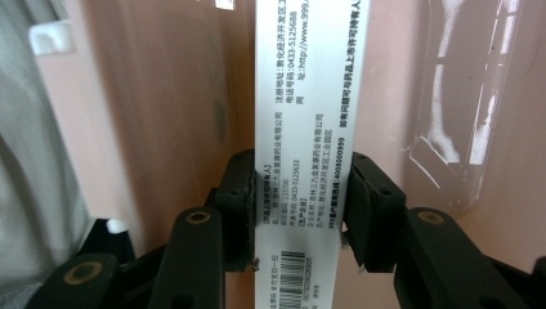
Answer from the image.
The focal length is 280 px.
Q1. Estimate how far from the lens the narrow white carton at (309, 83) is. (in centimeters) Tell me briefly.
A1. Estimated at 8.3 centimetres.

Q2. Which object, the spot at pixel (478, 178) or the spot at pixel (307, 113), has more distance to the camera? Answer in a sentence.
A2. The spot at pixel (478, 178) is further away.

Q3. Find how much deeper the spot at pixel (492, 54) is than the spot at pixel (220, 218) in this image. (in centimeters) Tell me briefly.
A3. by 8.0 centimetres

Q4. How far from the camera would you say the spot at pixel (487, 124) is (centimeters)? Tell me briefly.
A4. Roughly 16.5 centimetres from the viewpoint.

Q5. How far does the spot at pixel (489, 17) lie from the point of view of this shot (centimeters)? Answer in a sentence.
A5. I'd estimate 14.6 centimetres.

Q6. Distance between the spot at pixel (489, 17) and the narrow white carton at (309, 83) please
(in centimeters) Answer in a sentence.
A6. It comes to 13.1 centimetres.

